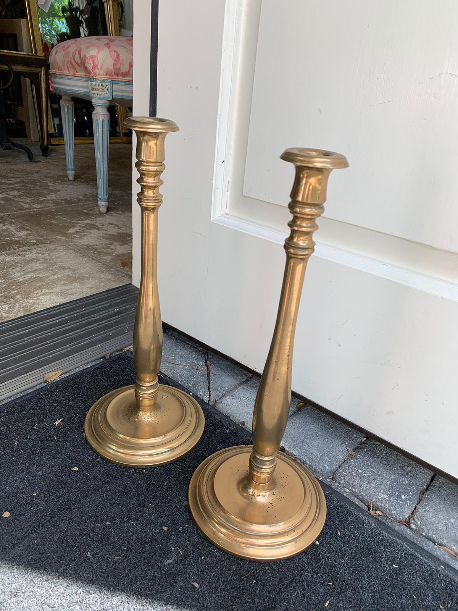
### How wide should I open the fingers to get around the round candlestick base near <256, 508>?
about 18.7 centimetres

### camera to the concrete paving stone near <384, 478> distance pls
about 90.9 centimetres

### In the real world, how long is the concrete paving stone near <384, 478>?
about 12.4 centimetres

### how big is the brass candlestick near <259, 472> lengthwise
about 53.9 centimetres

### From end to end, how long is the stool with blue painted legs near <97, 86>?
about 52.3 centimetres

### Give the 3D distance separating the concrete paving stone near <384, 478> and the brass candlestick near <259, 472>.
about 22.3 centimetres

